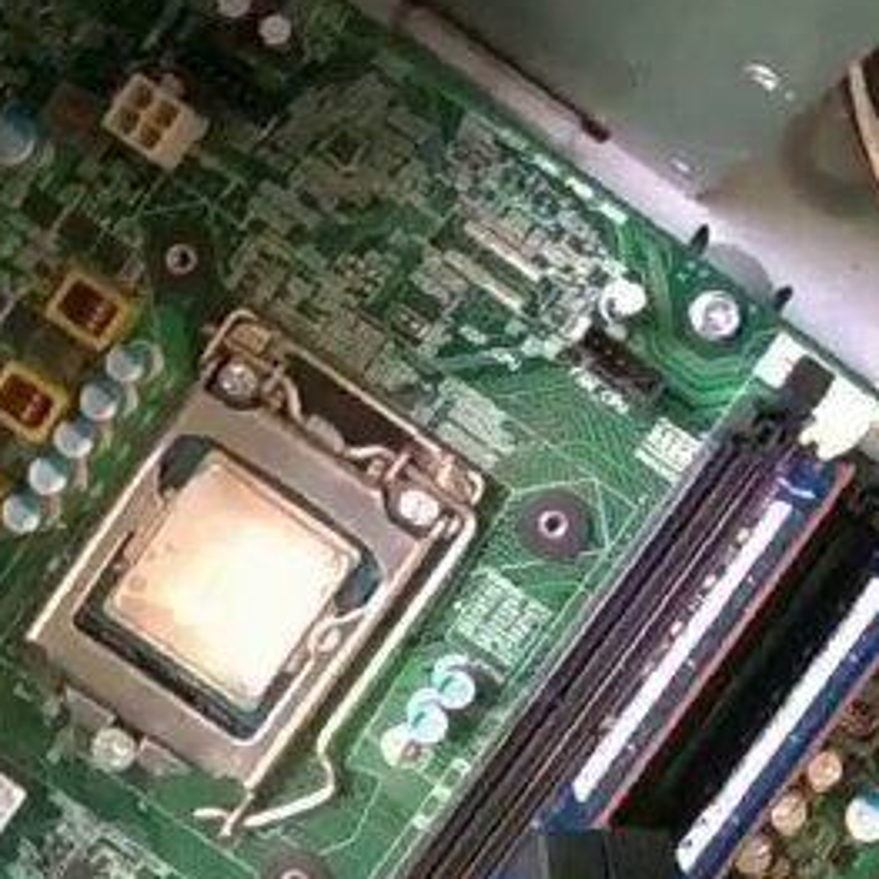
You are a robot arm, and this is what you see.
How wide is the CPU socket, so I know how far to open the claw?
Maybe 5.0 cm.
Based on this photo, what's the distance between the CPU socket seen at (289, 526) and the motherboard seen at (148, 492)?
My estimate is 2.4 cm.
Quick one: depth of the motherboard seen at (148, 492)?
That's 21.5 cm.
